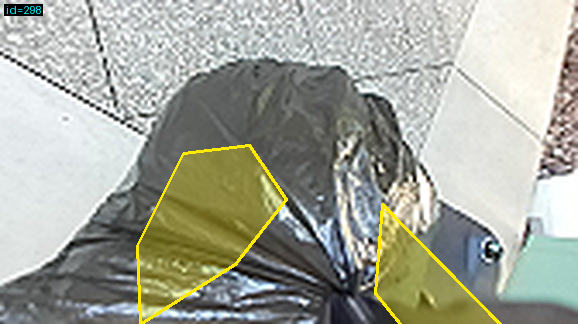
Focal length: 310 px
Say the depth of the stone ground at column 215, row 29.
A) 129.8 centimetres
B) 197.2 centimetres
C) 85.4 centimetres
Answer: C)
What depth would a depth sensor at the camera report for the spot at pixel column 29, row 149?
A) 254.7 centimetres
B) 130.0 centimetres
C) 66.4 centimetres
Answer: C)
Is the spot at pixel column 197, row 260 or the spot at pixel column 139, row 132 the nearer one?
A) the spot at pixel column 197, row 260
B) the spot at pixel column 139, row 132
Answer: A)
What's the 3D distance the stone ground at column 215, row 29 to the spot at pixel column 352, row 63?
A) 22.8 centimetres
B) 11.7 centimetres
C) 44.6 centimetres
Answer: C)
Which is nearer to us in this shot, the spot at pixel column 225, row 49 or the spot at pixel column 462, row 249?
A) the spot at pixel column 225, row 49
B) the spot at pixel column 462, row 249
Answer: B)
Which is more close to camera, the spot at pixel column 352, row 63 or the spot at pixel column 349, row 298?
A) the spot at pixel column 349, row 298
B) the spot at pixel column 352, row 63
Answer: A)
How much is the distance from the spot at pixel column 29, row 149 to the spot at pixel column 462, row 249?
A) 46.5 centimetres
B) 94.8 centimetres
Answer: B)
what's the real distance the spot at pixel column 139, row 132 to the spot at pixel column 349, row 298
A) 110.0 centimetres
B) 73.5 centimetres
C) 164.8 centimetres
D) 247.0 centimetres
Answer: B)
